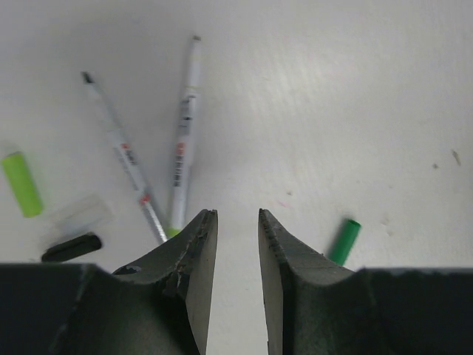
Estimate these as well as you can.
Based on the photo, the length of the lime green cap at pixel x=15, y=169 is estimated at 4.2 cm.
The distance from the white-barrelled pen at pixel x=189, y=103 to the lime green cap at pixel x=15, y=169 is 11.6 cm.
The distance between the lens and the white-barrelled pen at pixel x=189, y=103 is 17.9 cm.
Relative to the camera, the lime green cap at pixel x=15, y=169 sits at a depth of 17.9 cm.
